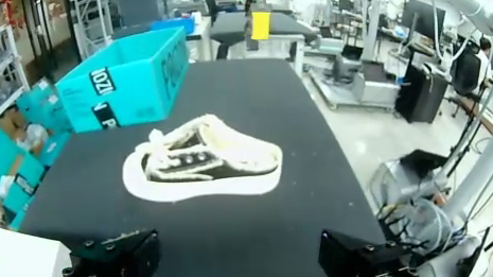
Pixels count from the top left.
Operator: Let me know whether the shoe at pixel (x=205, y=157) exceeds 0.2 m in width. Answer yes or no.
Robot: no
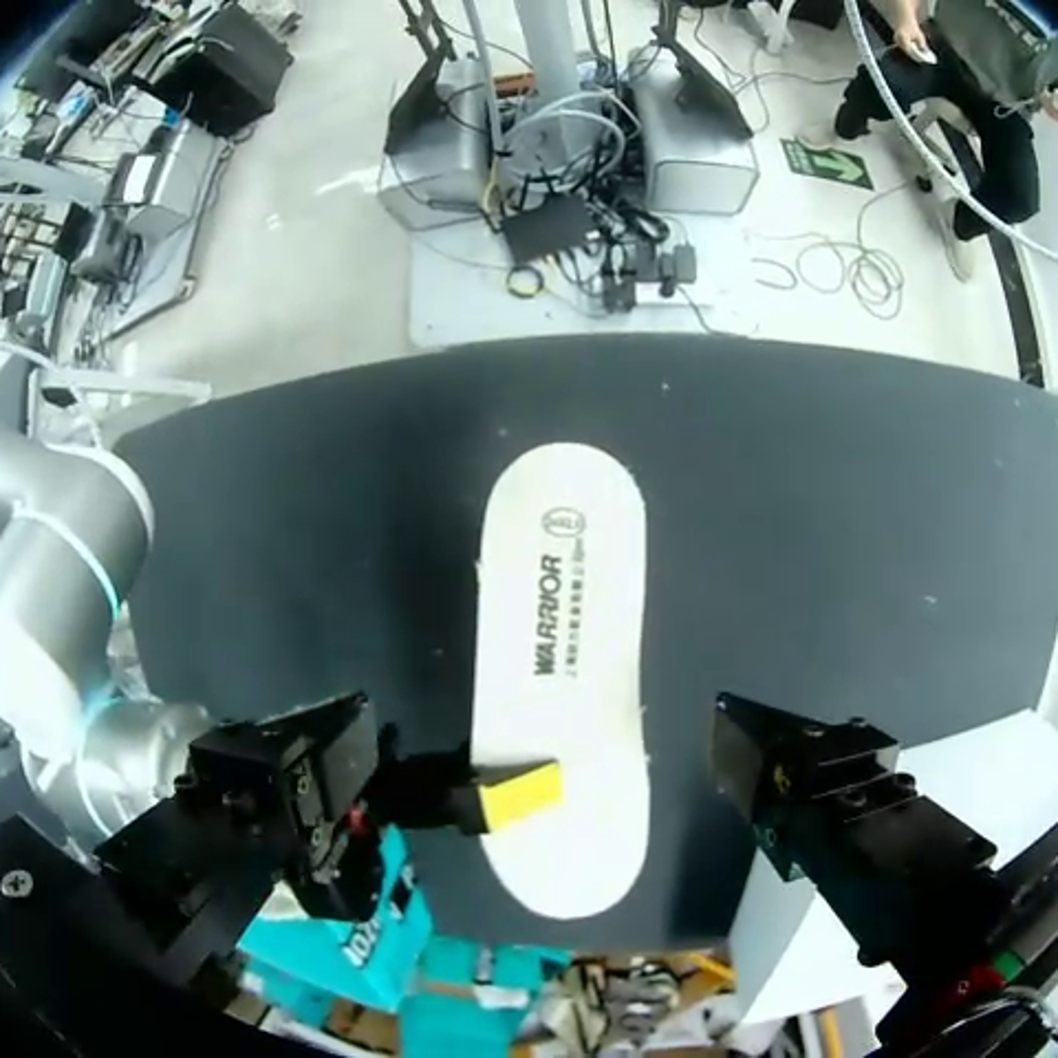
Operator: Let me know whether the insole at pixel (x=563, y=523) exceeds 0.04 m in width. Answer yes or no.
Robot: yes
